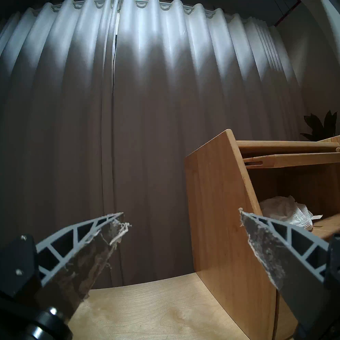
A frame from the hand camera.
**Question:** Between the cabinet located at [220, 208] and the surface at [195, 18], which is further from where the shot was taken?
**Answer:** surface at [195, 18]

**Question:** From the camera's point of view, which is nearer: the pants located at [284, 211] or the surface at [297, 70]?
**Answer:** pants located at [284, 211]

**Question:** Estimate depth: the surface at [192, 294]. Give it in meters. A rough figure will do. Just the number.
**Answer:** 0.41

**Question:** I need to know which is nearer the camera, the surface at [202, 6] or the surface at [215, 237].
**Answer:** surface at [215, 237]

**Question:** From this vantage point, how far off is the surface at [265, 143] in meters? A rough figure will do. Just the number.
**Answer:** 0.32

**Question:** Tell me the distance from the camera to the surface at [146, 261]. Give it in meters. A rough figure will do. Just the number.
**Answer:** 1.01

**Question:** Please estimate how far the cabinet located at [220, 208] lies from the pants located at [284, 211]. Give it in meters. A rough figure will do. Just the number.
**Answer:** 0.17

